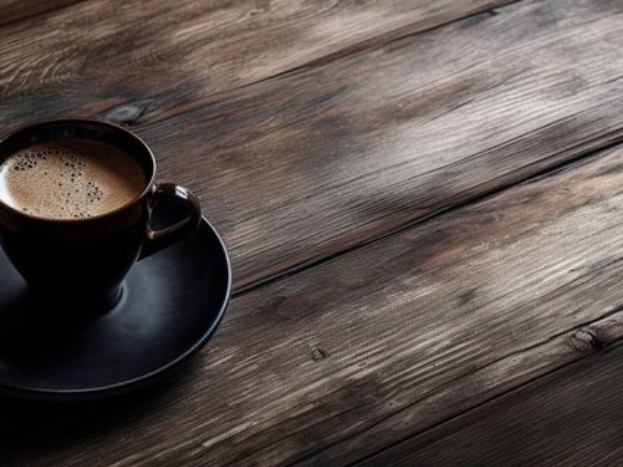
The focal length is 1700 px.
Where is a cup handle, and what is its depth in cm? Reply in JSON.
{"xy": [176, 229], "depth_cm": 78.8}
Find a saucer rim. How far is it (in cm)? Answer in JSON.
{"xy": [87, 391], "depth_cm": 74.0}
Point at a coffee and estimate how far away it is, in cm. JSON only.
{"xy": [68, 178], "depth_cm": 77.9}
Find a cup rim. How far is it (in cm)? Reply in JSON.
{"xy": [69, 123], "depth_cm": 79.5}
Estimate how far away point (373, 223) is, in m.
0.871
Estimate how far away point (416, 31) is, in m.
1.023
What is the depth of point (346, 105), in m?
0.958
